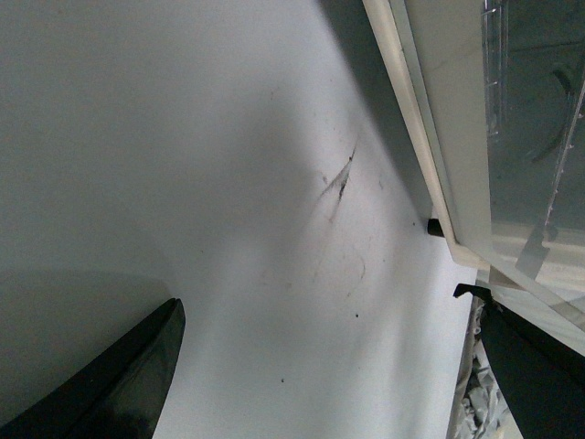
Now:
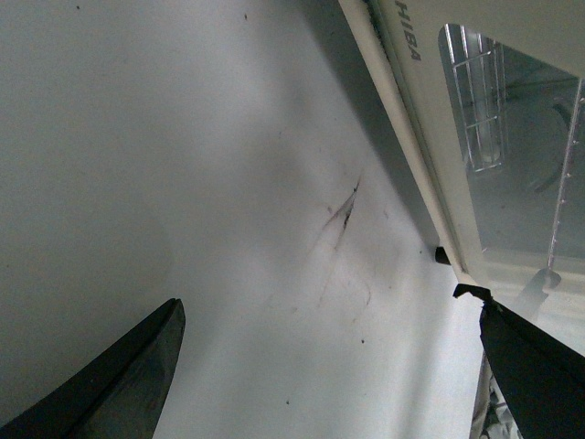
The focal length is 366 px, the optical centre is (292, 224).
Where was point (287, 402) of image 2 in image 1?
[282, 381]
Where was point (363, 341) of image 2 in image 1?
[357, 315]
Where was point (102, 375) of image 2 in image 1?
on the gripper
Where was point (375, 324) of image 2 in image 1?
[369, 298]
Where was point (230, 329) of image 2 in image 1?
[222, 308]
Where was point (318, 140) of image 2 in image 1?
[313, 103]
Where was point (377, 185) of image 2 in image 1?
[372, 154]
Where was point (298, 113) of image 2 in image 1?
[292, 72]
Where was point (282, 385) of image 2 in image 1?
[277, 364]
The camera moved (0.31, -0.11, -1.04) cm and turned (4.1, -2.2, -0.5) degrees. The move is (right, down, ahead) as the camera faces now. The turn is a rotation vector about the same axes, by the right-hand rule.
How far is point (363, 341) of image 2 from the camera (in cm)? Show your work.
In image 1: (357, 315)
Lens distortion: small
With the camera's turn undone = (357, 315) rotated by (-4.1, 2.2, 0.5) degrees = (372, 345)
Disparity in x = 372 - 363 = 9 px, too small to triangulate
Depth ≈ 21.8 cm
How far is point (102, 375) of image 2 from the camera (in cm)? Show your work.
In image 1: it moves with the camera, so can't triangulate
Depth ≈ 7.0 cm
